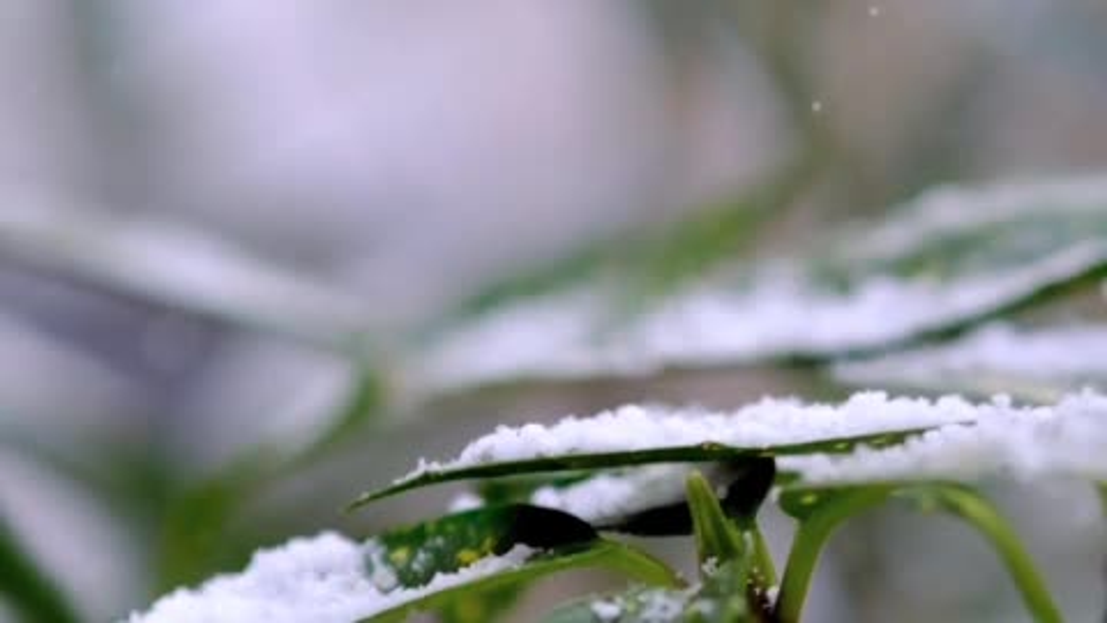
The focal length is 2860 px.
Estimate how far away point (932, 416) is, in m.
0.403
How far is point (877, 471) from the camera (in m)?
0.419
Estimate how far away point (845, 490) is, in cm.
41.9
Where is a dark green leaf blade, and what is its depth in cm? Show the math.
Position in the image: (630, 458)
Edges: (354, 504), (921, 430)
Size in pixels = √((921 - 354)² + (504 - 430)²) = 572 px
Physical size ≈ 8.0 cm
Distance = focal length × physical size / size in pixels = 2860 × 8.0 / 572 = 40.0 cm
